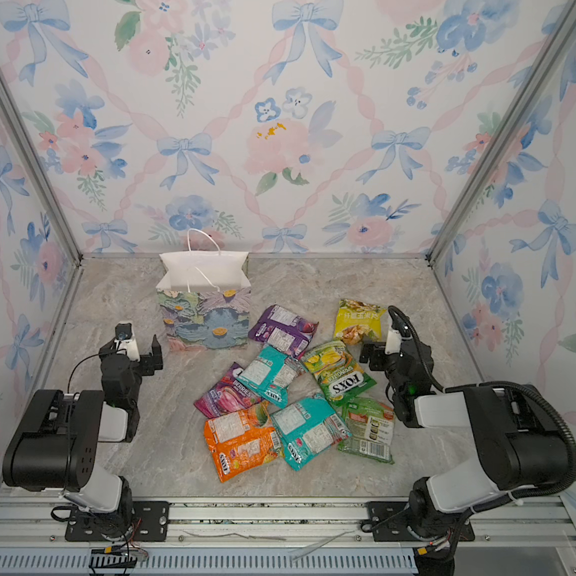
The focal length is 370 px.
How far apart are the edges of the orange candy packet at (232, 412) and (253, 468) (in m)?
0.125
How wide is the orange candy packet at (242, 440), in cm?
15.1
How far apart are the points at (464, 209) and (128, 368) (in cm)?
102.7
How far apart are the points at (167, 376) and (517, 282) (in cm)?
89.1
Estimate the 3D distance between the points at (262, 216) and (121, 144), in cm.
44.8
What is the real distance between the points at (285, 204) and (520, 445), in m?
0.827
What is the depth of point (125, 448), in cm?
84.9
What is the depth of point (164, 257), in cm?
87.0
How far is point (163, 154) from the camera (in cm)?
100.0
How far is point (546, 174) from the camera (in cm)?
82.6
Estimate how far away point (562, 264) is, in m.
0.777
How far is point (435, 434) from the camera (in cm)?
87.3
